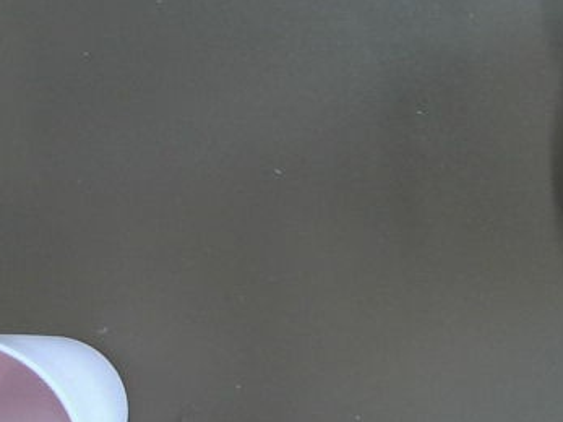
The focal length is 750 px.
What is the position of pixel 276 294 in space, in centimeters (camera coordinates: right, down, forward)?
(-0.2, 3.2, 28.8)

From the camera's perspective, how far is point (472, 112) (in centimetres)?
28.7

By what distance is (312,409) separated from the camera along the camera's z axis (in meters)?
0.28

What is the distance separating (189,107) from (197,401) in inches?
4.47

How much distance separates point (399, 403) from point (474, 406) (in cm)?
2.8

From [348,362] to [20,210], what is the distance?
5.52 inches

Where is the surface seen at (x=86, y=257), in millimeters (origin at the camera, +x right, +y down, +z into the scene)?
(-75, 18, 294)

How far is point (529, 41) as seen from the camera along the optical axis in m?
0.29

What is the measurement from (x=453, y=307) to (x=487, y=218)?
3.7cm

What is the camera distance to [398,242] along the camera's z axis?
0.29 m

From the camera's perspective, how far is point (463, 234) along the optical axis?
285mm

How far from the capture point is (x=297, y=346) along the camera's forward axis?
0.29 metres

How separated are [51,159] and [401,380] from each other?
160 mm

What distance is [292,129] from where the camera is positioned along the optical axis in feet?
0.95

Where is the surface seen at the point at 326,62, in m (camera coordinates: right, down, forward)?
(0.018, -0.057, 0.292)

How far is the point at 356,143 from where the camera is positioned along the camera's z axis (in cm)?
28.9

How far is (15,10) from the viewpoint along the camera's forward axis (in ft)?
0.99

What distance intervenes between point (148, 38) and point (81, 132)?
1.76 inches
